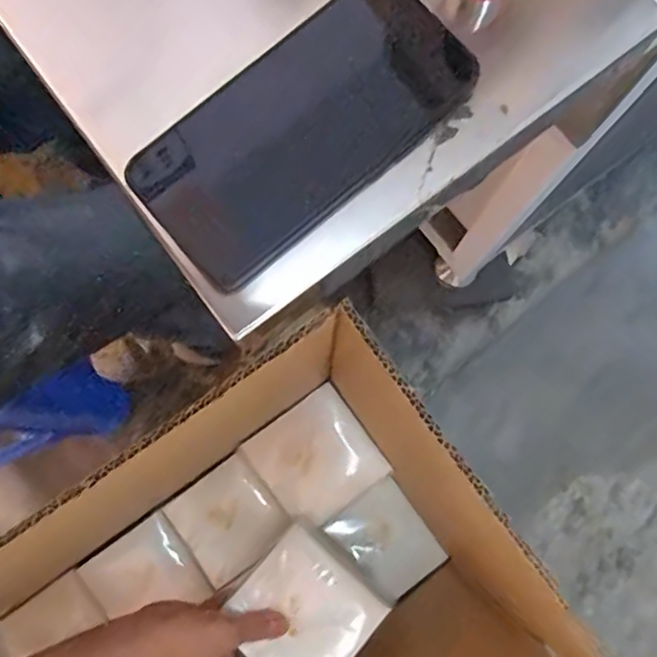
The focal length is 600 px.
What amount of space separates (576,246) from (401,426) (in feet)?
1.98

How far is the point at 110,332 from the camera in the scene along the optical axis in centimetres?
55.6

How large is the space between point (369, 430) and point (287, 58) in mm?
405

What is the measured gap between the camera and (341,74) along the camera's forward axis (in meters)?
0.29

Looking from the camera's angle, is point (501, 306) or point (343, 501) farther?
point (501, 306)

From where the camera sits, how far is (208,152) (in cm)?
28.4

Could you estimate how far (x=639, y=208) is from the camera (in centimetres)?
105.9

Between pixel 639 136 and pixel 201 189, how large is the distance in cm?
86.9

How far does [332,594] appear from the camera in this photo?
553 mm

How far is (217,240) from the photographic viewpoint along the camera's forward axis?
28.0cm

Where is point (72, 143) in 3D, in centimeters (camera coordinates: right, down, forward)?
(-24.0, -17.3, 55.7)

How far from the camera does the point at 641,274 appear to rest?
3.459ft

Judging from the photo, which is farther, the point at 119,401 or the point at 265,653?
the point at 119,401

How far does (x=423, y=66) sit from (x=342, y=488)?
0.44 m

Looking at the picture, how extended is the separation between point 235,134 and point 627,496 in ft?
3.06

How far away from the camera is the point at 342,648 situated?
527mm

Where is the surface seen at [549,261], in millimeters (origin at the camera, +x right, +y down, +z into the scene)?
(373, -113, 1023)

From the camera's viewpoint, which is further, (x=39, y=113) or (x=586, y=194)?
(x=586, y=194)

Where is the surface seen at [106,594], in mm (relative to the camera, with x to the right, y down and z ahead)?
(-256, 307, 675)

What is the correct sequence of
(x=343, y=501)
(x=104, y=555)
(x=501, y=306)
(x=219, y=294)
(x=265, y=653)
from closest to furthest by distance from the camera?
(x=219, y=294), (x=265, y=653), (x=343, y=501), (x=104, y=555), (x=501, y=306)

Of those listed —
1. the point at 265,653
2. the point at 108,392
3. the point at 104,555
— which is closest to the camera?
the point at 265,653

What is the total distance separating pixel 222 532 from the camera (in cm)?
67.2

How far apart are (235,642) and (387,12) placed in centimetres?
48.1
